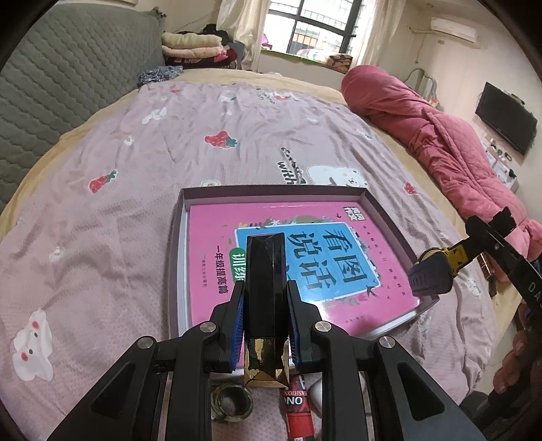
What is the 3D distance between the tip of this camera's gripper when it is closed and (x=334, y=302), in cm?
11.9

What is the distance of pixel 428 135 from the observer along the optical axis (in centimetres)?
61.9

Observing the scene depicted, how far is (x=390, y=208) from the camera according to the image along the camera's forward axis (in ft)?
1.237

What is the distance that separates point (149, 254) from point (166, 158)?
21.2cm

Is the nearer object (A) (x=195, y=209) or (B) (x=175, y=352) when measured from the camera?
(B) (x=175, y=352)

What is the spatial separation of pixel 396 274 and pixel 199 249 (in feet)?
0.867

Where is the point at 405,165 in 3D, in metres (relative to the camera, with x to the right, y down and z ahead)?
(0.492, -0.241, 0.600)

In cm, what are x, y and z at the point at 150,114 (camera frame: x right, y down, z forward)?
(-32.6, -32.7, 44.7)

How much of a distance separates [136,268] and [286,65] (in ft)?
9.693

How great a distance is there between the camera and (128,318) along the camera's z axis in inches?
6.33

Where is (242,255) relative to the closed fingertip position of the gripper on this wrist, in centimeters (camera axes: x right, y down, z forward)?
(-2.9, -0.8, 10.8)

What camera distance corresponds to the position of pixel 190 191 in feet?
0.867

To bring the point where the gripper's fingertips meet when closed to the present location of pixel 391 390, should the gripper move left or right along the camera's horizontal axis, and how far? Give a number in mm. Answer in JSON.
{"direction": "right", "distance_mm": 36}

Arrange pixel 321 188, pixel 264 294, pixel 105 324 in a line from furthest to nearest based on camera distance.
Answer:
pixel 321 188
pixel 105 324
pixel 264 294

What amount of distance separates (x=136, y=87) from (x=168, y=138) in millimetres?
874

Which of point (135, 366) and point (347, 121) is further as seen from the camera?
point (347, 121)

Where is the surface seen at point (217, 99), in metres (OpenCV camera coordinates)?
(-0.166, -0.440, 0.576)

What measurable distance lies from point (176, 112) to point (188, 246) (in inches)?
17.93

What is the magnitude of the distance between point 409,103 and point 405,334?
3.174 ft

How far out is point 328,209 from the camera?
1.056 feet

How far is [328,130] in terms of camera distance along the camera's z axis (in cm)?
56.1

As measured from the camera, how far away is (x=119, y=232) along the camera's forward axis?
22.0 centimetres

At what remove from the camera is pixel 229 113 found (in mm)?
508

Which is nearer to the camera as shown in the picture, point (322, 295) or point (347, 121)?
point (322, 295)

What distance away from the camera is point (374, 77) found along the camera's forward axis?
67.3 cm

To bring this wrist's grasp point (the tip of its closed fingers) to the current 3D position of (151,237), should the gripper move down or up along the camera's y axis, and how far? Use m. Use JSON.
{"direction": "up", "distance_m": 0.029}

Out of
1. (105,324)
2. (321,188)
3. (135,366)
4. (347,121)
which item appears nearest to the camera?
(135,366)
